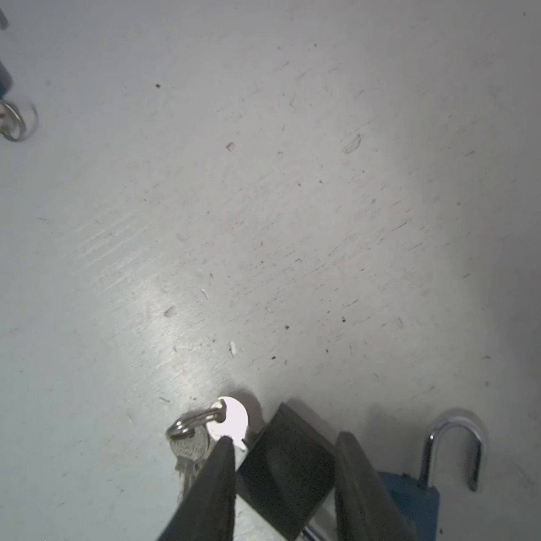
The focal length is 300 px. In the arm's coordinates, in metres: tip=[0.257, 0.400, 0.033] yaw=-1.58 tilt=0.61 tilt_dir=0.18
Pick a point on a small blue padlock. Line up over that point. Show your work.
Small blue padlock: at (416, 497)
Where the gripper would land: (274, 451)
Error right in the image ≈ 0.045 m
Error up in the image ≈ -0.013 m
Image right, in the arm's axes = (cos(yaw), sin(yaw)) = (cos(-1.58), sin(-1.58)) = (-0.009, -1.000)
Image up, in the arm's axes = (-sin(yaw), cos(yaw)) = (1.000, -0.009)
Move = error right · image right + error up · image up = 0.045 · (-0.009, -1.000) + (-0.013) · (1.000, -0.009) = (-0.013, -0.045) m
Target = tip + move = (0.257, 0.400) + (-0.013, -0.045) = (0.244, 0.355) m
Length of the move = √((-0.013)² + (-0.045)²) = 0.047 m
Lined up before moving (within 0.02 m)? 0.047 ≥ 0.02, so no
